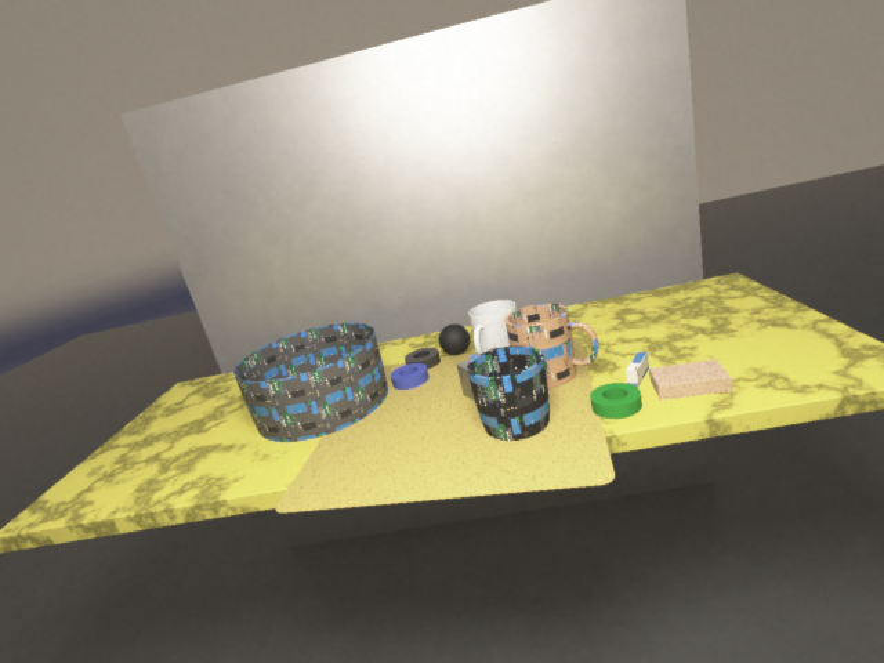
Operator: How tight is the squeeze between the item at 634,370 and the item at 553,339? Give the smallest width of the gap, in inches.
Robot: approximately 2 inches
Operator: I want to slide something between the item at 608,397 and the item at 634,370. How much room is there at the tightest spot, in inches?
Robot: approximately 1 inch
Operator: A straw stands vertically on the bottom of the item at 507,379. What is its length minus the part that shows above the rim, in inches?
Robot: approximately 4 inches
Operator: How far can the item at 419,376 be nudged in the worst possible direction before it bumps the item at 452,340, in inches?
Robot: approximately 2 inches
